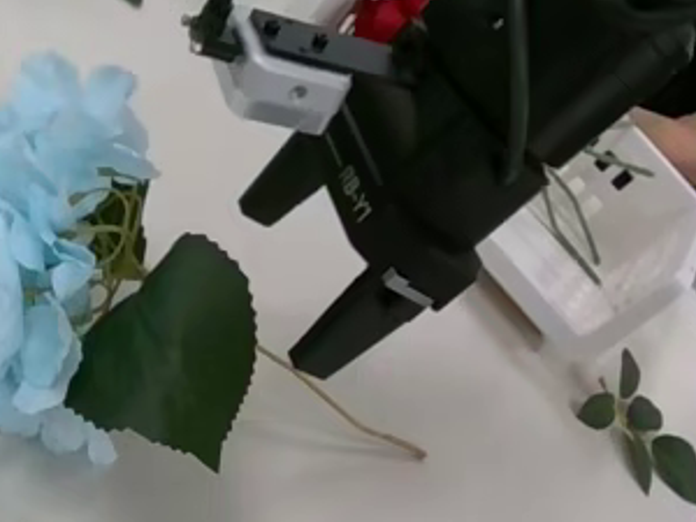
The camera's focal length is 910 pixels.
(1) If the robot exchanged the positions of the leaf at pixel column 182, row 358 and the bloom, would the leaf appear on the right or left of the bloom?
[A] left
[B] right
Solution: A
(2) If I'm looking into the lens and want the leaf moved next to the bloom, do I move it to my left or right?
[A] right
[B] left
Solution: A
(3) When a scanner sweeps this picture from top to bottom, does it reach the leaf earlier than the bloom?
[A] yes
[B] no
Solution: B
